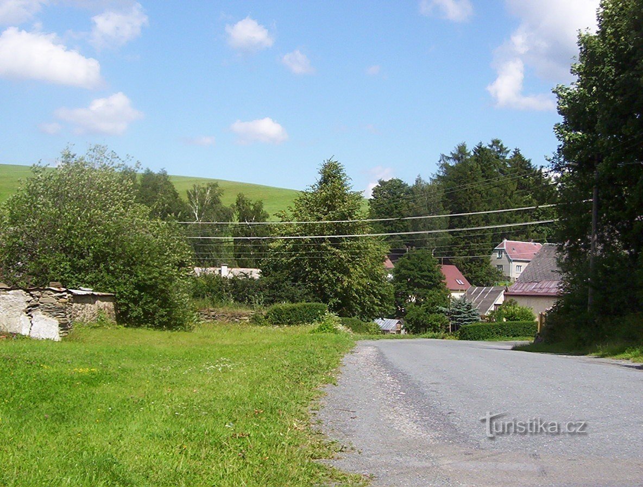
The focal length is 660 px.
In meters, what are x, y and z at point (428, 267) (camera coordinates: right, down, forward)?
(12.19, 2.70, 75.62)

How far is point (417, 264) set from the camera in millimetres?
75750

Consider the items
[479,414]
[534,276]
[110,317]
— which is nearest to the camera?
[479,414]

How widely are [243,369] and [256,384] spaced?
2.49 meters

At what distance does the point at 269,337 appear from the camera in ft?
95.6

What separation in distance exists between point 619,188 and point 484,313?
50749 millimetres

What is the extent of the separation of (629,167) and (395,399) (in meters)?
17.7

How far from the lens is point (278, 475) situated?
19.1ft

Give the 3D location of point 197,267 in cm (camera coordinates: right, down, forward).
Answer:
(-1237, 242, 6631)

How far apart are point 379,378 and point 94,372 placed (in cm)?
530

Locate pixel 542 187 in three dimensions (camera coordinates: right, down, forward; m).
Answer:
(10.72, -2.73, 32.16)

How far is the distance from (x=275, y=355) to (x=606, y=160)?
14.7 metres

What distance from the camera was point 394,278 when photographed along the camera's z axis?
7738 centimetres

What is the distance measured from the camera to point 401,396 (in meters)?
10.3

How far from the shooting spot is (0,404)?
8.73 metres

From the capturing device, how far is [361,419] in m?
8.47

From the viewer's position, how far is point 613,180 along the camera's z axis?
1003 inches

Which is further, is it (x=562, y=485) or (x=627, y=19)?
(x=627, y=19)

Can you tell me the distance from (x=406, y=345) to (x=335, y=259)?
2626cm

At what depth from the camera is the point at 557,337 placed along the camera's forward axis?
27.9m

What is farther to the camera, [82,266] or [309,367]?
[82,266]

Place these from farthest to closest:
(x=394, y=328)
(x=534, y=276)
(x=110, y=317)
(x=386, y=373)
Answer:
(x=394, y=328), (x=534, y=276), (x=110, y=317), (x=386, y=373)

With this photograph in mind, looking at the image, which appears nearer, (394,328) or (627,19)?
(627,19)
